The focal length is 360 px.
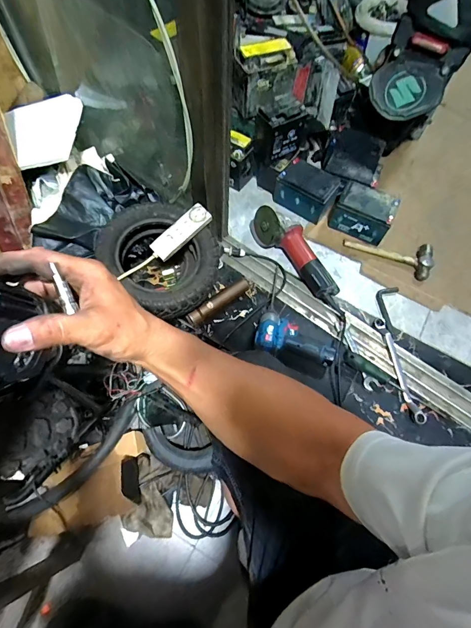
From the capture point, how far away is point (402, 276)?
3.144ft

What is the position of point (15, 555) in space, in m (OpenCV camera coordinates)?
(-0.452, 0.498, 0.747)

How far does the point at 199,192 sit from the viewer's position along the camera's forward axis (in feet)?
2.605

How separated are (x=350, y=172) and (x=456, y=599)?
987 mm

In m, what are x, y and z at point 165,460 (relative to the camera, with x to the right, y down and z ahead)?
(-0.147, 0.307, 0.755)

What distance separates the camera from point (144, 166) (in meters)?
0.927

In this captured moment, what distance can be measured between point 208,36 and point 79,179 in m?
0.427

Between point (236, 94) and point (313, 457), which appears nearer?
point (313, 457)

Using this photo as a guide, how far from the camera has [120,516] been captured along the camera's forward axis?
74.1cm

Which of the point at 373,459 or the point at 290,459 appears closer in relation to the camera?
the point at 373,459

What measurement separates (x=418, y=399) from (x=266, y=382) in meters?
0.607

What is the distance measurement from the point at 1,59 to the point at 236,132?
1.937 ft

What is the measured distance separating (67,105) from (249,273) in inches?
22.08

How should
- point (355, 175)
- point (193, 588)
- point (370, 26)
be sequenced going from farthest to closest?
1. point (370, 26)
2. point (355, 175)
3. point (193, 588)

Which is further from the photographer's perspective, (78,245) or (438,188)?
(438,188)

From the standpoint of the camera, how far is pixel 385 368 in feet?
2.782

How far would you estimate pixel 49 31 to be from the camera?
2.422ft

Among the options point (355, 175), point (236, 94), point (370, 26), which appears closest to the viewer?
point (236, 94)

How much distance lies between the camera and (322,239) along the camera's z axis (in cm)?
99.0

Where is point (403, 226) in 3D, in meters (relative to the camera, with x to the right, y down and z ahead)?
(0.542, -0.284, 1.145)

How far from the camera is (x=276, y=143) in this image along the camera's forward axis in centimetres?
92.4

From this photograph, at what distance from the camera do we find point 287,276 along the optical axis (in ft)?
3.078

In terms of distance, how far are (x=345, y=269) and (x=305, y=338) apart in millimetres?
250
